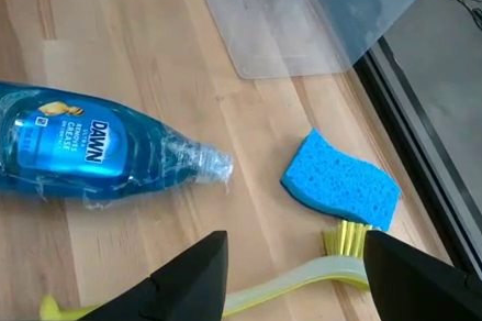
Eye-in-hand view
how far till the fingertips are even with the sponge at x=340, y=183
20.3 centimetres
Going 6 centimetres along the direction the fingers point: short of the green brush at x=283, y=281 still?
yes
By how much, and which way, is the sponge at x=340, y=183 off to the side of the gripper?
5.4 centimetres right
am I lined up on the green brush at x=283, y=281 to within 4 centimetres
no
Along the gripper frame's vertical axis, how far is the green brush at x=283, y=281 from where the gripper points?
10.1 centimetres down
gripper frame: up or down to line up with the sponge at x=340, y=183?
down
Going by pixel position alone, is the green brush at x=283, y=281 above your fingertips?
no
